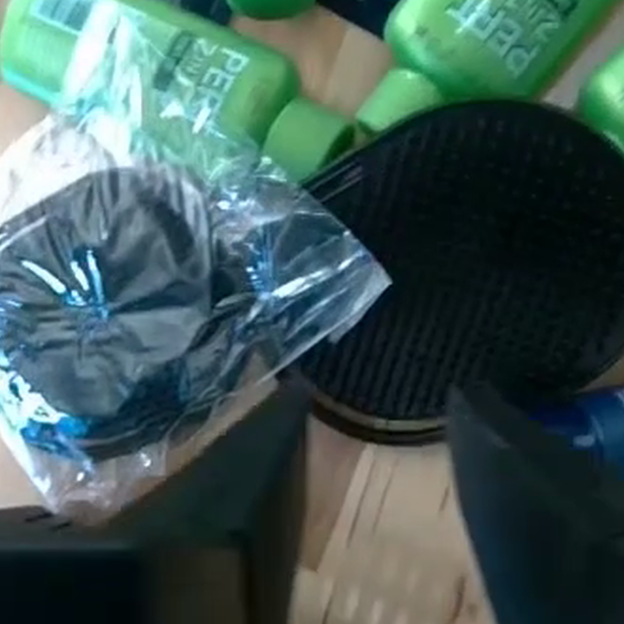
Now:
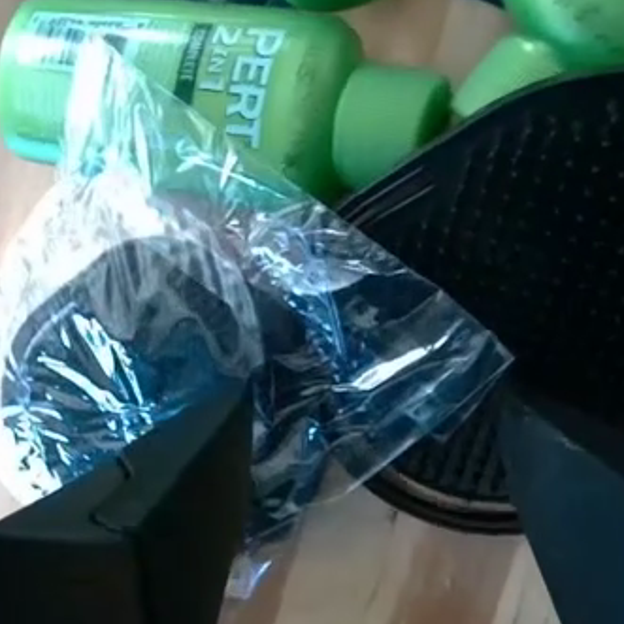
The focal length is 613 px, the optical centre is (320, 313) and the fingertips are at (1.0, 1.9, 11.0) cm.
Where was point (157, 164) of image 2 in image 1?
[145, 108]
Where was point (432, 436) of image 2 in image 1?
[328, 339]
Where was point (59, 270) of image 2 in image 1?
[44, 185]
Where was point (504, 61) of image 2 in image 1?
[395, 85]
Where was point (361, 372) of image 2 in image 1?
[282, 284]
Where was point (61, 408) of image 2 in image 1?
[25, 300]
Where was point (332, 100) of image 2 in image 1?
[268, 121]
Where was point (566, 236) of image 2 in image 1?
[452, 209]
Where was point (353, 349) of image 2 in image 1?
[278, 266]
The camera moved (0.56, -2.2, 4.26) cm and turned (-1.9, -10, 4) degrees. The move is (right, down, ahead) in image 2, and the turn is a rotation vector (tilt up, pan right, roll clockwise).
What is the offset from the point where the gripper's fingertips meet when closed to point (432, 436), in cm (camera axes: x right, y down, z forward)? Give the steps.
Same point in image 1: (328, 339)
Lens distortion: small
With the camera's turn undone = (328, 339) rotated by (1.9, 10, -4) degrees = (437, 314)
Parallax in y = 314 - 436 = -122 px
Pixels from centre = 314 - 313 = 1 px
Depth = (focal length * move down - pixels from centre * move ahead) / parallax = (613 * (-2.2) - 1 * 4.26) / (-122) = (-1348.6 - 4.26) / (-122) = -1352.86 / (-122) = 11.1 cm
Right of the camera = (x - centre x) * depth / focal length = (432 - 320) * 11.1 / 613 = 2.0 cm
Down from the camera = (y - centre y) * depth / focal length = (436 - 313) * 11.1 / 613 = 2.2 cm
Offset = (right, down, depth) - fingertips = (2.0, 2.2, 11.1) - (1.0, 1.9, 11.0) = (1.0, 0.3, 0.1) cm
Would closing now pinch that exact spot? yes
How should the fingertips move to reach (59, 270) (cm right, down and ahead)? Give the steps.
Same point in image 1: (44, 185)
Lens distortion: small
With the camera's turn undone = (44, 185) rotated by (1.9, 10, -4) degrees = (155, 187)
Parallax in x = 155 - 59 = 96 px
Pixels from centre = 155 - 320 = -165 px
Depth = (focal length * move right - pixels from centre * move ahead) / parallax = (613 * 0.56 - (-165) * 4.26) / 96 = (343.28 - (-702.9)) / 96 = 1046.18 / 96 = 10.9 cm
Right of the camera = (x - centre x) * depth / focal length = (59 - 320) * 10.9 / 613 = -4.6 cm
Down from the camera = (y - centre y) * depth / focal length = (270 - 313) * 10.9 / 613 = -0.8 cm
Offset = (right, down, depth) - fingertips = (-4.6, -0.8, 10.9) - (1.0, 1.9, 11.0) = (-5.6, -2.7, -0.1) cm
Would closing now pinch that exact spot? no
